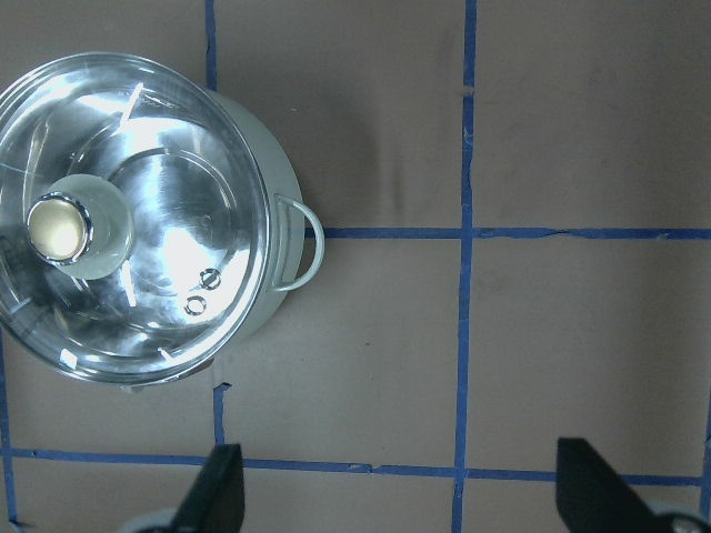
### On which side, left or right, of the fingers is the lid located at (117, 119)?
I'm going with left.

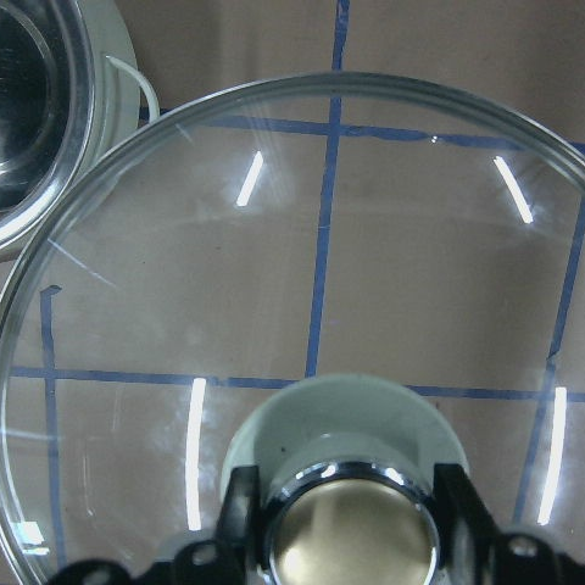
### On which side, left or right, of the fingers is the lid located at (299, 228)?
I'm going with left.

